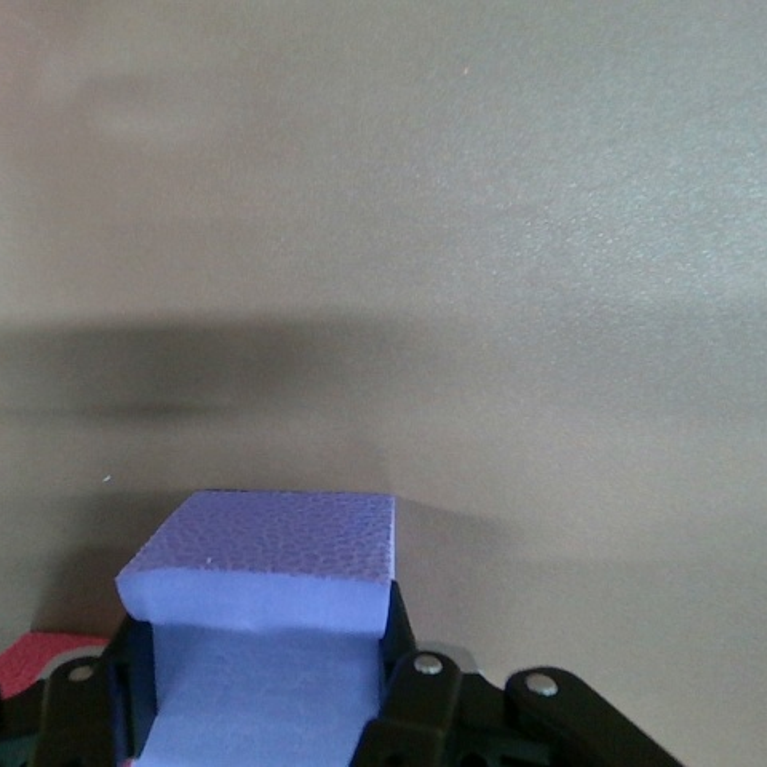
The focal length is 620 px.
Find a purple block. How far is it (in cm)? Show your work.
Pixel: (240, 560)
Edges: (137, 554), (393, 566)
Size in the image = √((393 − 137)² + (566 − 554)²) = 256 px
Real size ≈ 5.7 cm
Distance = focal length × real size / size in the image = 620 × 5.7 / 256 = 13.8 cm
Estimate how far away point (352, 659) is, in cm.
13.0
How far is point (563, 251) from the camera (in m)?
0.16
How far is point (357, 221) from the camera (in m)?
0.17
